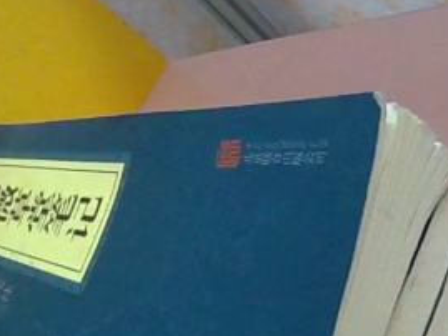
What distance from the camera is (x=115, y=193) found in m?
0.15

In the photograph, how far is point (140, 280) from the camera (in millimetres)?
132

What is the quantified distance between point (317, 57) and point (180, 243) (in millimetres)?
99

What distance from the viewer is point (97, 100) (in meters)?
0.27

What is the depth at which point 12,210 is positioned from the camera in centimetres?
19.8

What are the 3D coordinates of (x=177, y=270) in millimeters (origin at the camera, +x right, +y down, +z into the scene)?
(-9, 19, 124)

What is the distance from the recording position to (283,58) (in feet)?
0.71

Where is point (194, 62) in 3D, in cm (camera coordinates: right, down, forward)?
(-1.2, -4.2, 27.0)

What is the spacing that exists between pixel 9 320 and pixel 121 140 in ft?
0.18

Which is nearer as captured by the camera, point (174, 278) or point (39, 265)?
point (174, 278)

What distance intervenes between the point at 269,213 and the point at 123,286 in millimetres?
42

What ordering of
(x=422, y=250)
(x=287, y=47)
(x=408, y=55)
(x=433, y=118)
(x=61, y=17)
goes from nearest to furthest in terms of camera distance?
1. (x=422, y=250)
2. (x=433, y=118)
3. (x=408, y=55)
4. (x=287, y=47)
5. (x=61, y=17)

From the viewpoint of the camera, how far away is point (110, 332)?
132 mm

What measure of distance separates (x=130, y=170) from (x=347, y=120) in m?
0.06

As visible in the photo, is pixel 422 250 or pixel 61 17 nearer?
pixel 422 250

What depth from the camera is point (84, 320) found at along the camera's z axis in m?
0.14

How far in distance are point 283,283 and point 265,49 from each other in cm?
14.4

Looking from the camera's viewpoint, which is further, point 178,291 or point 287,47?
point 287,47

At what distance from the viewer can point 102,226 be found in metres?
0.15

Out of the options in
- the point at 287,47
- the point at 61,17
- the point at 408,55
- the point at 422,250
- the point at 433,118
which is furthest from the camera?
the point at 61,17

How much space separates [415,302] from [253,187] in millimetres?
34

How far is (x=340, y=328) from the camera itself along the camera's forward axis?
91 mm

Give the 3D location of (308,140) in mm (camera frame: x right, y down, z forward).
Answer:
(14, -5, 110)
